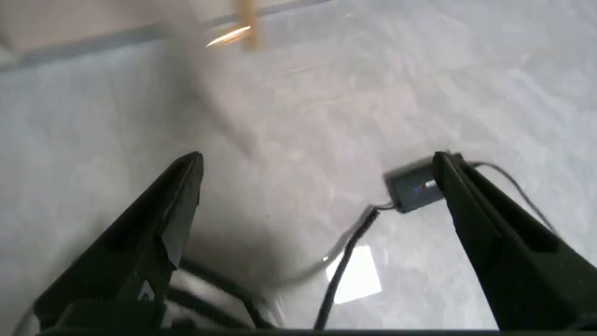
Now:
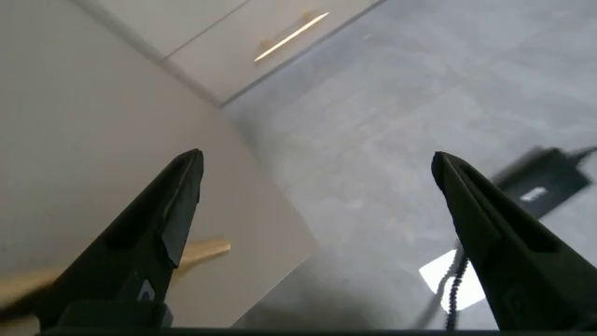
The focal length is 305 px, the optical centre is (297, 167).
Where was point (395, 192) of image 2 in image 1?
[331, 154]
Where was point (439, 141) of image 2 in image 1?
[379, 123]
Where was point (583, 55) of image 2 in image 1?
[499, 92]
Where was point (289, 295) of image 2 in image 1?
[213, 217]
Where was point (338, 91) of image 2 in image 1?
[310, 53]
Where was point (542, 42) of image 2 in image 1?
[476, 72]
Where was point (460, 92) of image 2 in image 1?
[407, 89]
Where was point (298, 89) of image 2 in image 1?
[276, 39]
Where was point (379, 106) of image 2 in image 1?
[340, 78]
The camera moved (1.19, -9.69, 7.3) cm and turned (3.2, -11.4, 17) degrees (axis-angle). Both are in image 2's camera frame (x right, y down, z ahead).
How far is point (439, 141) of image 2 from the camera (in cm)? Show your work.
Match in image 1: (379, 123)
Lens distortion: small
Corrected for the turn = (379, 123) rotated by (-3.2, 11.4, -17) degrees = (431, 105)
Shift in y = 105 - 141 = -36 px
Pixels from centre = 105 - 167 = -62 px
Depth = (focal length × move down - pixels from centre × move ahead) / shift = (305 × (-9.69) - (-62) × 7.3) / (-36) = (-2955.45 - (-452.6)) / (-36) = -2502.85 / (-36) = 69.5 cm
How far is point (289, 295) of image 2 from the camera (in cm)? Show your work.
Match in image 1: (213, 217)
Lens distortion: small
Corrected for the turn = (213, 217) rotated by (-3.2, 11.4, -17) degrees = (294, 246)
Shift in y = 246 - 295 = -49 px
Pixels from centre = 246 - 167 = 79 px
Depth = (focal length × move down - pixels from centre × move ahead) / shift = (305 × (-9.69) - 79 × 7.3) / (-49) = (-2955.45 - 576.7) / (-49) = -3532.15 / (-49) = 72.1 cm
